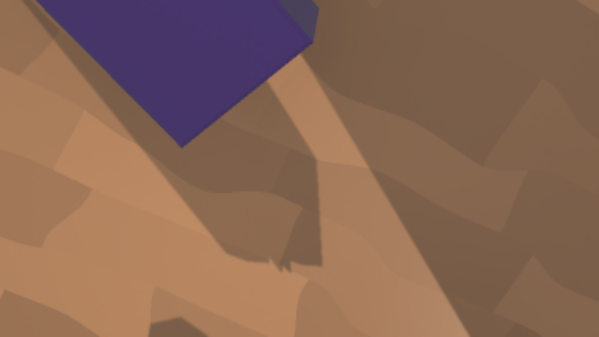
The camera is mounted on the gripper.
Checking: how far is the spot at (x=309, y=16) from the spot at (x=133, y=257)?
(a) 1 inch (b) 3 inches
(b) 3 inches
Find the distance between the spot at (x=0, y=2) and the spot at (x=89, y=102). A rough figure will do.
1 inch
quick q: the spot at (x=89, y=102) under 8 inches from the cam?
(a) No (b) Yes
(b) Yes
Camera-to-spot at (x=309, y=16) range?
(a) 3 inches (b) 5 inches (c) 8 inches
(b) 5 inches
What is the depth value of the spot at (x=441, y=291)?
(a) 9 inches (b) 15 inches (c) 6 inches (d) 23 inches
(c) 6 inches
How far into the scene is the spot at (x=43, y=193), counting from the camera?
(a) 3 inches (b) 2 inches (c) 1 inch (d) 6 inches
(d) 6 inches
